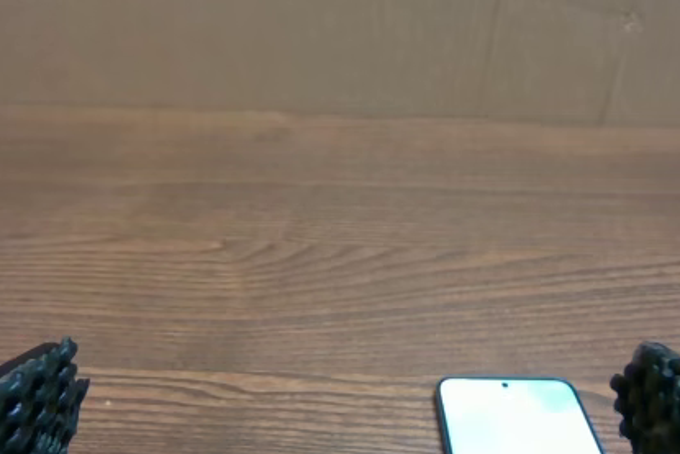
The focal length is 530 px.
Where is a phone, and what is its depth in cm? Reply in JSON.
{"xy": [515, 422], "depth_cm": 27.4}
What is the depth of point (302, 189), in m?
0.476
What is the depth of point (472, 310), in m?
0.349
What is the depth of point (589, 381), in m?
0.303
